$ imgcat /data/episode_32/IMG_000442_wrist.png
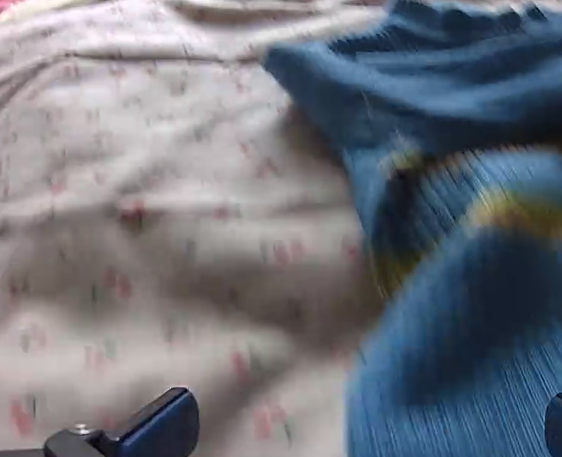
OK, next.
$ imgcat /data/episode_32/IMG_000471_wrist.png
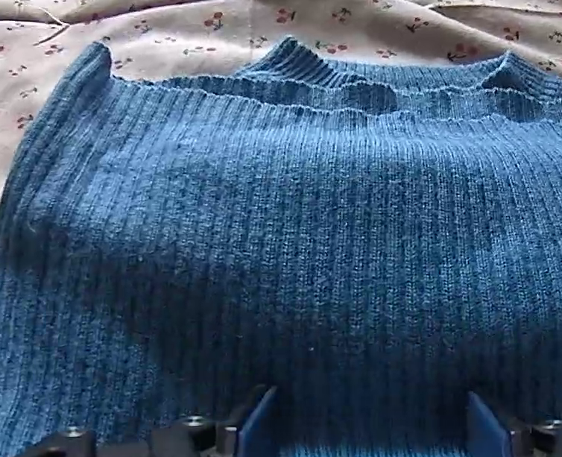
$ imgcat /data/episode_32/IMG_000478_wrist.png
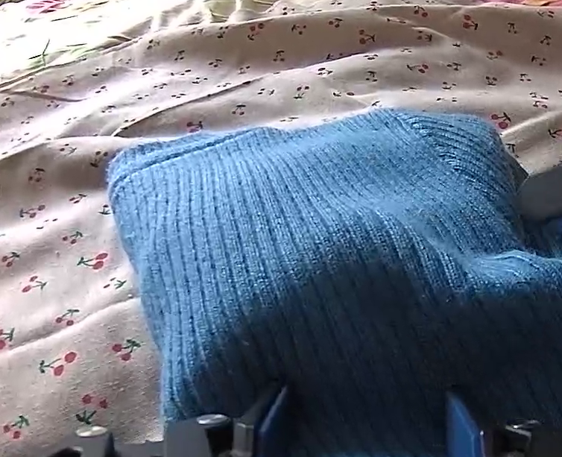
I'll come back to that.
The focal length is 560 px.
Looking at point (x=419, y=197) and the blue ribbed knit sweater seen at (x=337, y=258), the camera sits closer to the blue ribbed knit sweater seen at (x=337, y=258).
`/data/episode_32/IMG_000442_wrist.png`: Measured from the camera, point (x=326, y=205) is 10.2 in away.
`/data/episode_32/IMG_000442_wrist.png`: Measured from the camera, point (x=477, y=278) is 7.1 in away.
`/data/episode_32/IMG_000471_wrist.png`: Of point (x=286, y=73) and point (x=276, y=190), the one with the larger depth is point (x=286, y=73).
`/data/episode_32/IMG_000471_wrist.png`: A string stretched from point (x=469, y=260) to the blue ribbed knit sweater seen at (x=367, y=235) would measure 1.3 in.
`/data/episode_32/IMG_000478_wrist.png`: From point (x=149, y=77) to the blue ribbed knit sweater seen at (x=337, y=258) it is 15.5 in.
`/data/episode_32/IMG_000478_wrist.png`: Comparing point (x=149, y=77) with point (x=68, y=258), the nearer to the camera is point (x=68, y=258).
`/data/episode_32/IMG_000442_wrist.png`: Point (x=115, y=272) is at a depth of 9.6 in.
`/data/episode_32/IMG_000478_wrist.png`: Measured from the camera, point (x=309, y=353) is 5.7 in away.
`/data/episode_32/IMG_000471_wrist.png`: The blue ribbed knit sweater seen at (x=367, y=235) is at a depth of 6.7 in.
